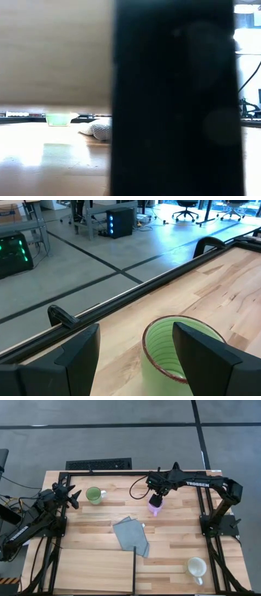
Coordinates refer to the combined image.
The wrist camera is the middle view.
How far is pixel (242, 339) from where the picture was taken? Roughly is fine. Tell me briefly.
The camera sees pixel (242, 339) at a depth of 34 centimetres.
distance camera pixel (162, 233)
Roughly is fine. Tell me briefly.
Measured from the camera, pixel (162, 233) is 373 centimetres away.
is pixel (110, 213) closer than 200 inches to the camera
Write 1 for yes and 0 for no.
1
